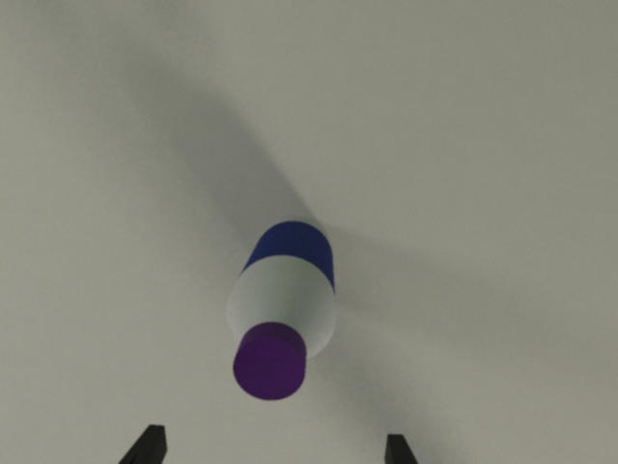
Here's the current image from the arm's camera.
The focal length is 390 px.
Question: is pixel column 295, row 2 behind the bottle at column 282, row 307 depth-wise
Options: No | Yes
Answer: Yes

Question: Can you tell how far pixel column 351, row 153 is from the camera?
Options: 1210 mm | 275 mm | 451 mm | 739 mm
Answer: 275 mm

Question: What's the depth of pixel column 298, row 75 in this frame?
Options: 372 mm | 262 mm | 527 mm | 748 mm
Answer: 262 mm

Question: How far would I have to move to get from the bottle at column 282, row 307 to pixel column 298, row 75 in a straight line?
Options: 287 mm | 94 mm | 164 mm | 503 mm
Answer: 164 mm

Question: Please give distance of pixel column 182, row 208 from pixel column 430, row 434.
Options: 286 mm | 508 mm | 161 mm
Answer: 286 mm

